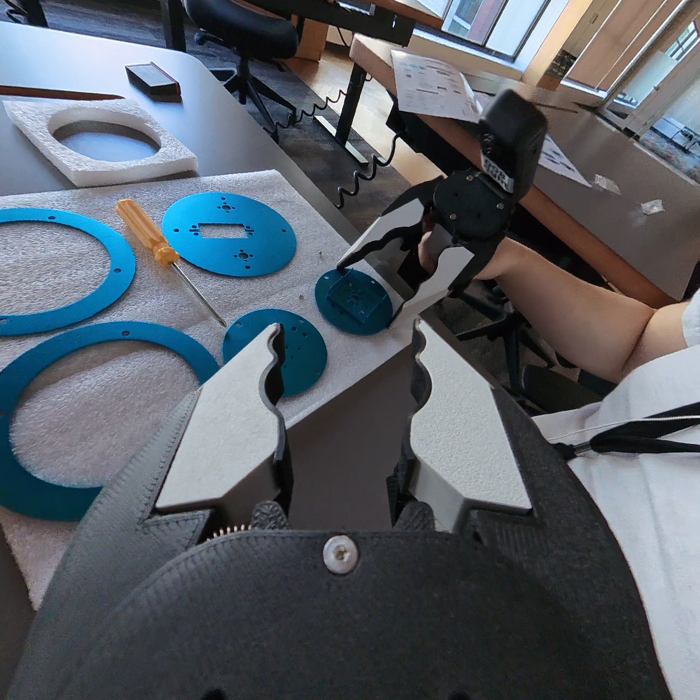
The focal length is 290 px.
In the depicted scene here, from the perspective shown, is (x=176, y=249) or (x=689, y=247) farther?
(x=689, y=247)

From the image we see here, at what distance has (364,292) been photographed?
0.969 feet

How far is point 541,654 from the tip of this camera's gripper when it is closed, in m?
0.129

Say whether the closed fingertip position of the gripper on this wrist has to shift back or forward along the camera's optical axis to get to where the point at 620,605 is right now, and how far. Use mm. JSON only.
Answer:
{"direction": "back", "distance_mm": 106}

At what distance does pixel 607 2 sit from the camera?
4.694 meters

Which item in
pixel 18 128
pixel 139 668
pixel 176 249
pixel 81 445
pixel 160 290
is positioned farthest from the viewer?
pixel 18 128

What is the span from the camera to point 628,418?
9.70 inches

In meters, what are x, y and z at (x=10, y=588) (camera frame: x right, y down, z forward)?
(-0.149, 0.105, 0.129)

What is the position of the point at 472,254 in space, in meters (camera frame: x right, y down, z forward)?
(0.113, -0.088, 0.270)

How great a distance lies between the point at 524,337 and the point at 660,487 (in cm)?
122.7

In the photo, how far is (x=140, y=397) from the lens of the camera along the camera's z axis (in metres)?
0.183

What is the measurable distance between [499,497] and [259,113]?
7.972 feet

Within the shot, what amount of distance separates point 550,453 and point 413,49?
523.9 cm

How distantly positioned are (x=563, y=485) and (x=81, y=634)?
91 mm

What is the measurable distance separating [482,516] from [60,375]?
0.763 feet

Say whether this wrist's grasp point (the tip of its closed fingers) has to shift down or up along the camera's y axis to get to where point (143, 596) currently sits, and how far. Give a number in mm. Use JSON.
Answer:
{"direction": "down", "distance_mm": 53}

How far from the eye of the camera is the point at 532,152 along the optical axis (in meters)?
0.214

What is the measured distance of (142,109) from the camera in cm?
32.7

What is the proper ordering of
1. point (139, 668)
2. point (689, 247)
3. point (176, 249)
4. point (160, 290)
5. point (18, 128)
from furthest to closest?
point (689, 247), point (18, 128), point (176, 249), point (160, 290), point (139, 668)

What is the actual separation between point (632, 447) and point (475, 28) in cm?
657.2

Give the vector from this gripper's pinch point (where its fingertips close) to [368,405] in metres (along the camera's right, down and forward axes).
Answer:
(0.015, 0.059, 0.083)

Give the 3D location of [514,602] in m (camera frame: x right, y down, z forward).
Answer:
(0.025, 0.038, 0.045)

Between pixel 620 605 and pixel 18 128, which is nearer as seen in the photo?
pixel 620 605

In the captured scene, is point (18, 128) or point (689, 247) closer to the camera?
point (18, 128)

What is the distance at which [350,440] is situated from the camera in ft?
0.707

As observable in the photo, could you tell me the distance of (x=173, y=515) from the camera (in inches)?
2.37

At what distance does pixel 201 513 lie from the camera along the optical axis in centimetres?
6.0
